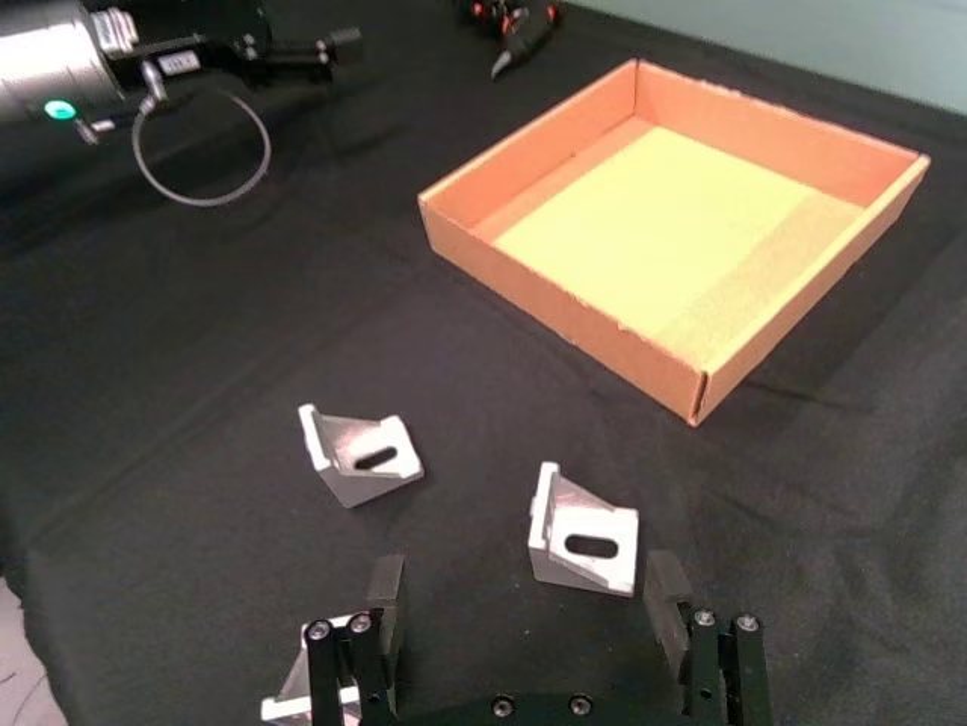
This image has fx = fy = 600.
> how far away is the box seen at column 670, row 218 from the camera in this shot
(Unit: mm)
The box seen at column 670, row 218 lies at roughly 369 mm from the camera.
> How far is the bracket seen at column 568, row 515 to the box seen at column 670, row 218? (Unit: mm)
distance from the bracket seen at column 568, row 515 to the box seen at column 670, row 218 is roughly 211 mm
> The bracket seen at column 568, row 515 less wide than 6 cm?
Yep.
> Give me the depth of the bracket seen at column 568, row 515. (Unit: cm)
Looking through the camera, the bracket seen at column 568, row 515 is about 24.9 cm away.
